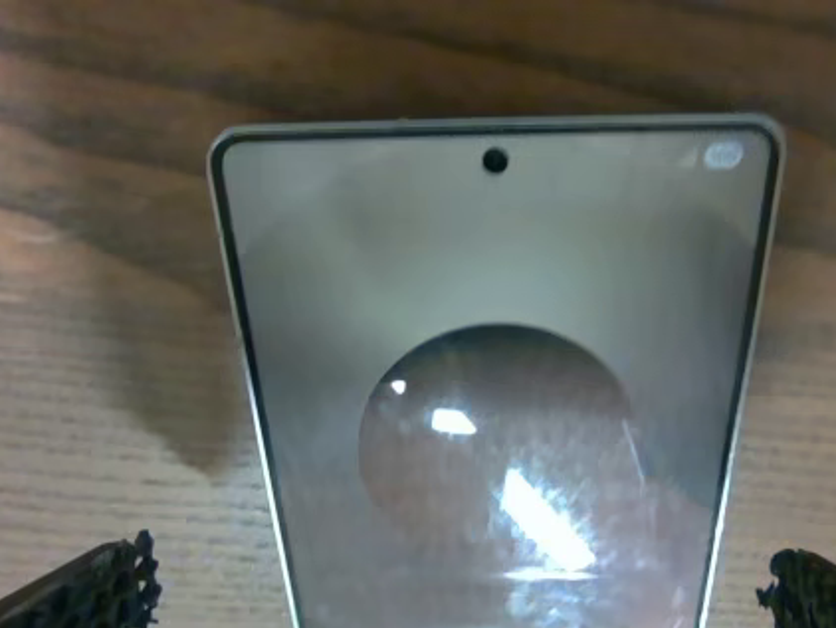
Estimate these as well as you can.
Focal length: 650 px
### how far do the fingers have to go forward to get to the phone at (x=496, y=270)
2.7 centimeters more.

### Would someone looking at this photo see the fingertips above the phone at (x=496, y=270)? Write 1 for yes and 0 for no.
0.

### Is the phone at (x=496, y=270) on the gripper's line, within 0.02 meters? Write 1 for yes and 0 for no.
0

